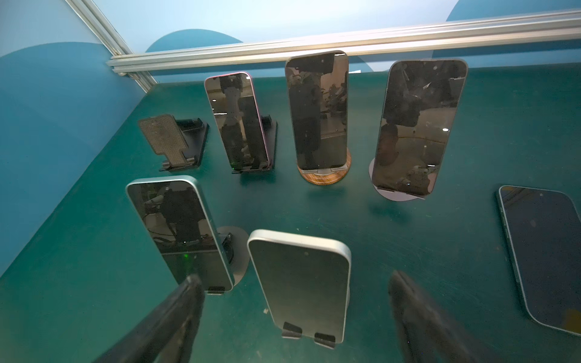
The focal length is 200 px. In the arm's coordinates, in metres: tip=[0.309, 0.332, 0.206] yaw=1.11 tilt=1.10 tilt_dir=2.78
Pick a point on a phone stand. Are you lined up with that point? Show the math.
Phone stand: pixel (292, 330)
Going straight down, the gripper lands at: (312, 299)
Offset right in the picture ≈ -0.032 m
Offset up in the picture ≈ -0.019 m
Picture right, in the arm's axes = (cos(yaw), sin(yaw)) = (cos(1.11), sin(1.11)) = (0.445, 0.896)
Picture up, in the arm's axes = (-sin(yaw), cos(yaw)) = (-0.896, 0.445)
Move = offset right · picture right + offset up · picture up = -0.032 · (0.445, 0.896) + (-0.019) · (-0.896, 0.445) = (0.003, -0.037) m
New position = tip + move = (0.309, 0.332) + (0.003, -0.037) = (0.312, 0.295) m
Distance to move = √(0.003² + (-0.037)²) = 0.037 m
Lined up (within 0.02 m)? 0.037 ≥ 0.02, so no
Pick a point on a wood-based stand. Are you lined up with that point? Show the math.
Wood-based stand: pixel (325, 179)
Going straight down, the gripper lands at: (312, 299)
Offset right in the picture ≈ 0.021 m
Offset up in the picture ≈ 0.164 m
Picture right, in the arm's axes = (cos(yaw), sin(yaw)) = (cos(1.11), sin(1.11)) = (0.445, 0.896)
Picture up, in the arm's axes = (-sin(yaw), cos(yaw)) = (-0.896, 0.445)
Move = offset right · picture right + offset up · picture up = 0.021 · (0.445, 0.896) + 0.164 · (-0.896, 0.445) = (-0.138, 0.092) m
New position = tip + move = (0.309, 0.332) + (-0.138, 0.092) = (0.171, 0.424) m
Distance to move = √((-0.138)² + 0.092²) = 0.166 m
Lined up (within 0.02 m)? 0.166 ≥ 0.02, so no
